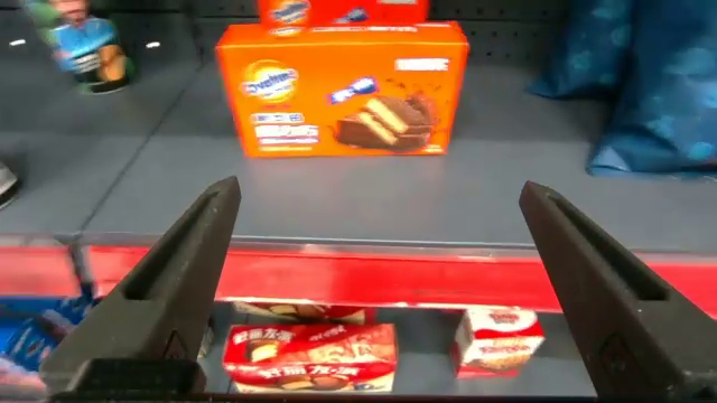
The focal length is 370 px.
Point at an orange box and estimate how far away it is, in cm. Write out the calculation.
Location: (342, 84)
Opposite edges: (227, 91), (460, 87)
Size in the image = √((460 - 227)² + (91 - 87)²) = 233 px
Actual size ≈ 17.7 cm
Distance from the camera = focal length · actual size / size in the image = 370 · 17.7 / 233 = 28.1 cm
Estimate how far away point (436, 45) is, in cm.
25.6
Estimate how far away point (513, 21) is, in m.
0.43
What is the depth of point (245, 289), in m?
0.27
